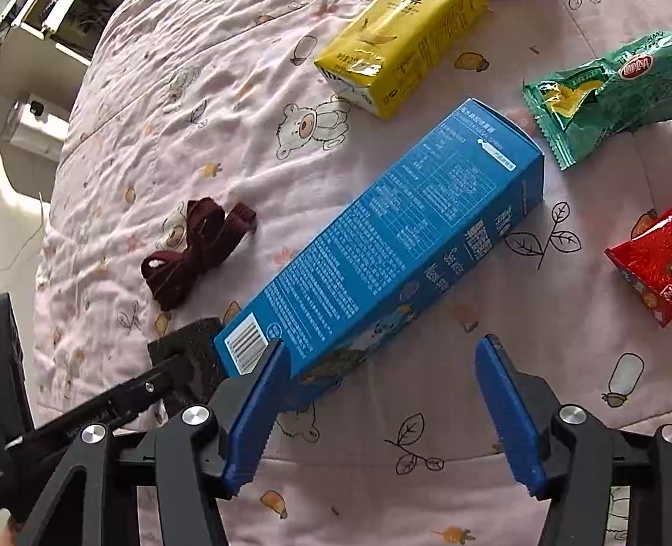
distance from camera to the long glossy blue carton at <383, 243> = 0.150 metres
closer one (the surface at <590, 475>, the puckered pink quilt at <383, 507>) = the surface at <590, 475>
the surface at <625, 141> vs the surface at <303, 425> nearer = the surface at <625, 141>
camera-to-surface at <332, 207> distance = 0.215 metres
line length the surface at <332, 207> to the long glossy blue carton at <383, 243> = 0.073 metres
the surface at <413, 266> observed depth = 0.142 metres
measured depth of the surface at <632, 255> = 0.128 metres
